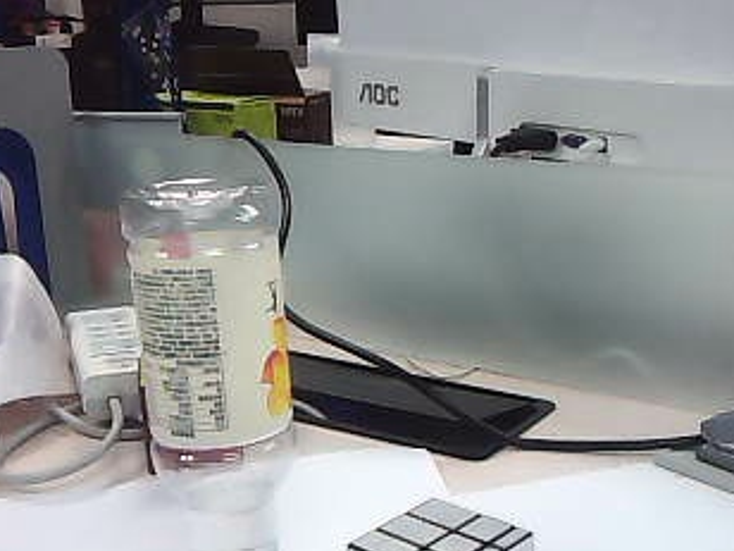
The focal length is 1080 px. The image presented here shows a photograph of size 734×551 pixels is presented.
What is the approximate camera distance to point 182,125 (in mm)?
951

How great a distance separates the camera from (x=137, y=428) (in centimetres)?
73.4

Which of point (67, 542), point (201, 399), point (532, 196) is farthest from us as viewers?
point (532, 196)

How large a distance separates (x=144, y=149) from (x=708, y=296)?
515mm

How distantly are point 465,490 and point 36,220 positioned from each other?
21.33 inches

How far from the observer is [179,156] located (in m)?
0.95

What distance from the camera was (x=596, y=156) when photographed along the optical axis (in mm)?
888

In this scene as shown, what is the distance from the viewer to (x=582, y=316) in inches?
30.22

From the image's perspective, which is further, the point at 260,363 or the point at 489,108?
the point at 489,108

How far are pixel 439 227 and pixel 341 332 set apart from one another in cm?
13.9

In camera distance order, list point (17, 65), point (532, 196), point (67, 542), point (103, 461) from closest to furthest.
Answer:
point (67, 542) < point (103, 461) < point (532, 196) < point (17, 65)

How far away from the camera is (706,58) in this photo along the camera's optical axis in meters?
0.81

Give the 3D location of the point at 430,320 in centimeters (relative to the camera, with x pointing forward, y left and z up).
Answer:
(84.6, -4.9, -3.5)

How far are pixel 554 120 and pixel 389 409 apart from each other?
32.7cm

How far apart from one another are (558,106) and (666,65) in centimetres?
10.4

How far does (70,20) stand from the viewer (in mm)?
4605

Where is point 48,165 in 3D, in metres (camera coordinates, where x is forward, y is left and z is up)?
(1.001, 0.281, 0.096)

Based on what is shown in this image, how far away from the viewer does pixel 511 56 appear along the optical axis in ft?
3.11

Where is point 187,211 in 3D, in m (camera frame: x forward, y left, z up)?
(0.461, 0.074, 0.026)

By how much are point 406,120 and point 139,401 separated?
18.10 inches

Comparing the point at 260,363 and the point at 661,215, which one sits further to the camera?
the point at 661,215

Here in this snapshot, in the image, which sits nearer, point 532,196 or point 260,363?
point 260,363

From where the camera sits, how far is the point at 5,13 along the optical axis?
169.67 inches
